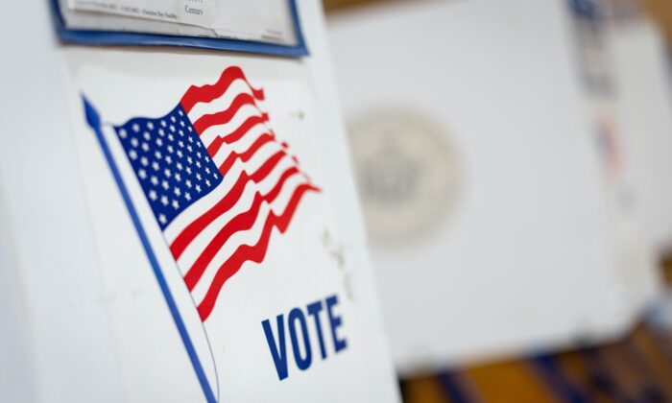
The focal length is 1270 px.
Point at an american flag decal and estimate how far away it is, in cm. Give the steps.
Pixel: (216, 180)
Edge pixels: (206, 84), (206, 319)
Size in pixels = 319 − 84 = 235 px
Real size ≈ 20.0 cm
Depth = focal length × real size ÷ size in pixels = 1270 × 20.0 ÷ 235 = 108.1 cm
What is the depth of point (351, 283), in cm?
123.7
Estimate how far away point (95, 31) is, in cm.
98.3
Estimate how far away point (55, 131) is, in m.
0.960
